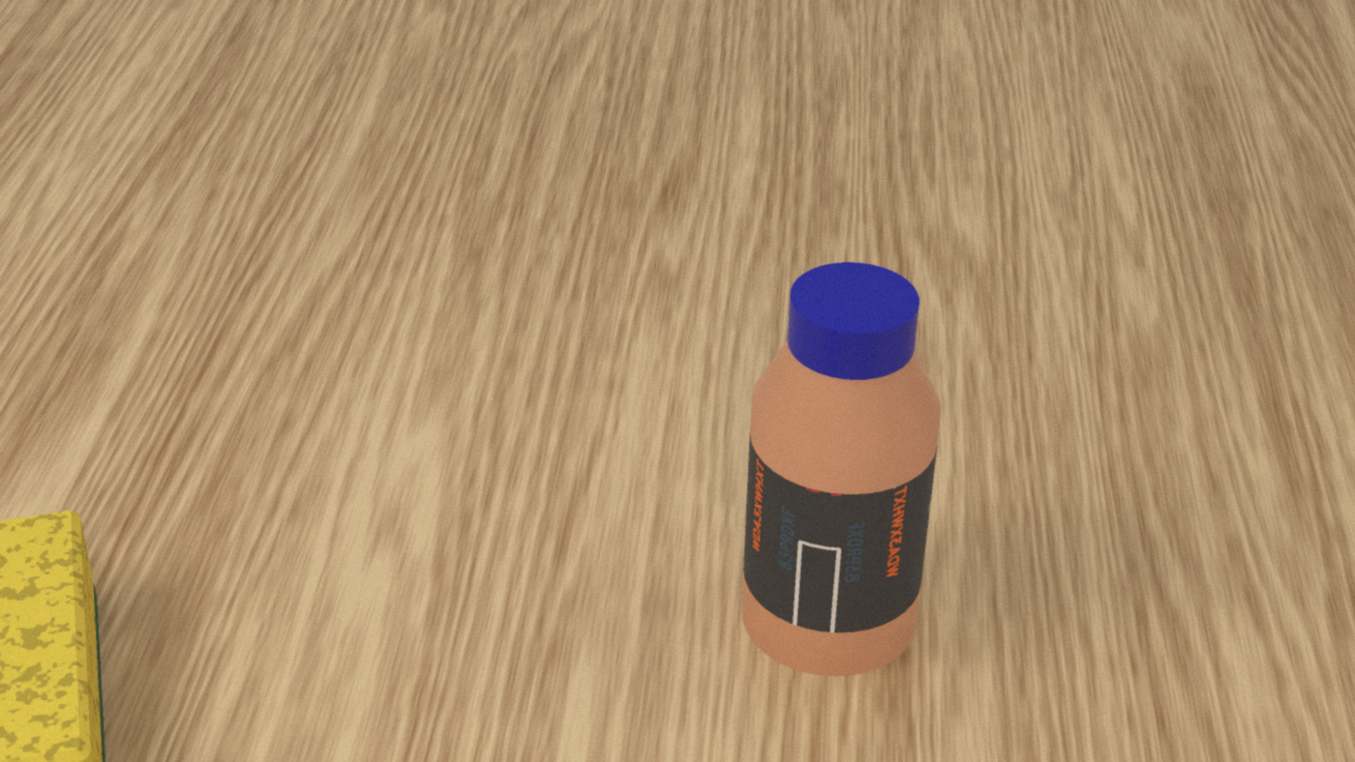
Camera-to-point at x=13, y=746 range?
43.7 cm
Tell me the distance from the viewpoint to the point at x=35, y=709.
44.6 cm
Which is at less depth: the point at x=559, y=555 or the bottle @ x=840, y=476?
The bottle @ x=840, y=476
